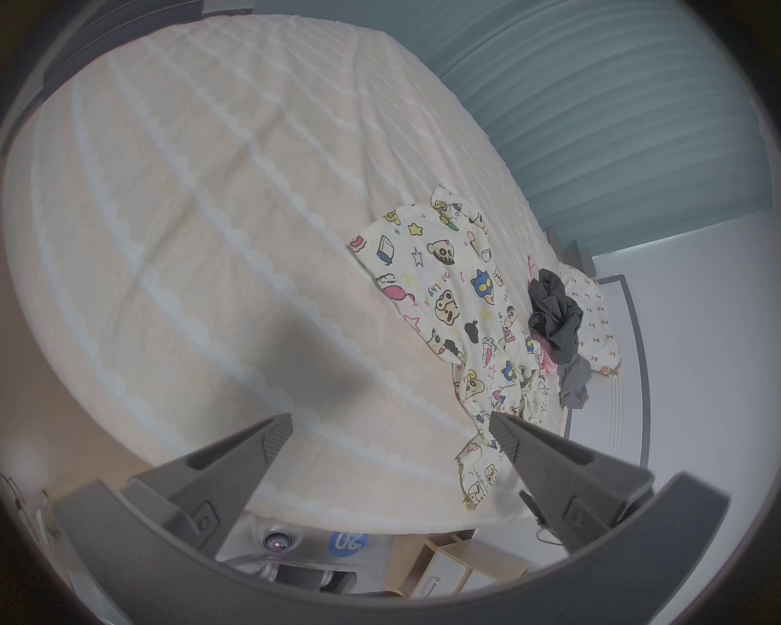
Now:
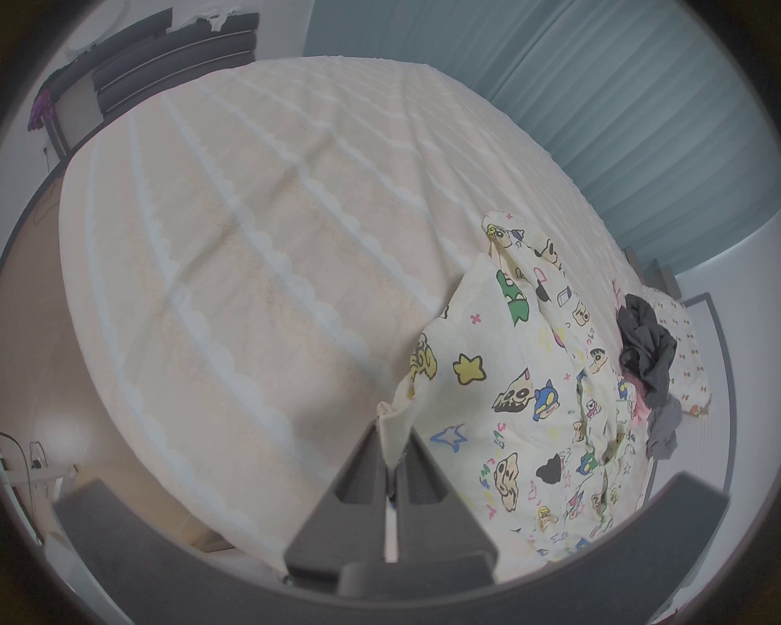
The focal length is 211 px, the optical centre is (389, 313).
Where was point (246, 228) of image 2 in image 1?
[204, 207]
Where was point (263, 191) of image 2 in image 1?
[217, 169]
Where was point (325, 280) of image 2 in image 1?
[280, 254]
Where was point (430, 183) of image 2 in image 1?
[370, 165]
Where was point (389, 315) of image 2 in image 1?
[334, 283]
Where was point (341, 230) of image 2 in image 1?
[291, 209]
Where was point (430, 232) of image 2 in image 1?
[367, 212]
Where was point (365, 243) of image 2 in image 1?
[312, 221]
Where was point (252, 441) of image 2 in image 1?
[233, 397]
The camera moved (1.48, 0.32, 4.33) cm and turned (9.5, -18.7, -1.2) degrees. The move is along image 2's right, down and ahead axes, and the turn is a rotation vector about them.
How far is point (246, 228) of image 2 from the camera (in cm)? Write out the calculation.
In image 1: (204, 207)
Lens distortion: too large to triangulate
Depth ≈ 15.0 cm
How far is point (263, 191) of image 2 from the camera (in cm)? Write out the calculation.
In image 1: (217, 169)
Lens distortion: too large to triangulate
Depth ≈ 16.4 cm
